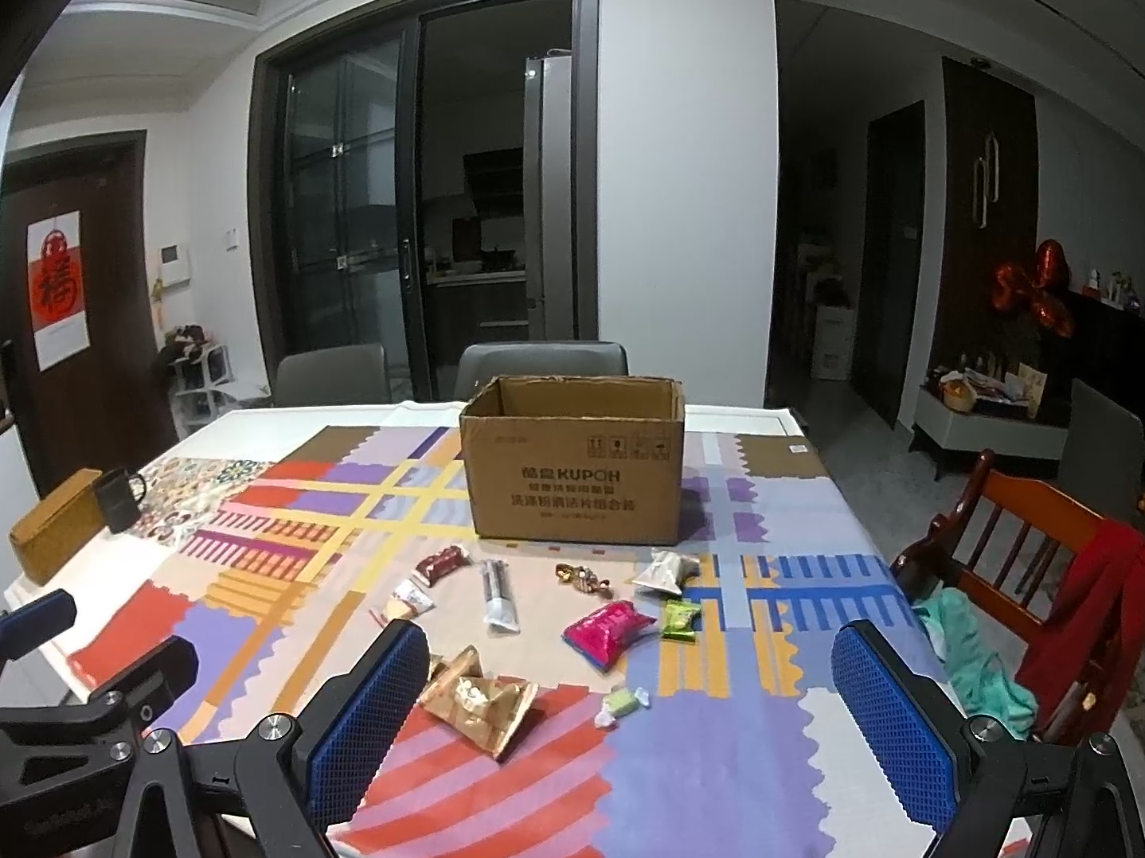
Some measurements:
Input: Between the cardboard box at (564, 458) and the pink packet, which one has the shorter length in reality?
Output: the pink packet
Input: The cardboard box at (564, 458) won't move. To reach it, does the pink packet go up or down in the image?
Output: up
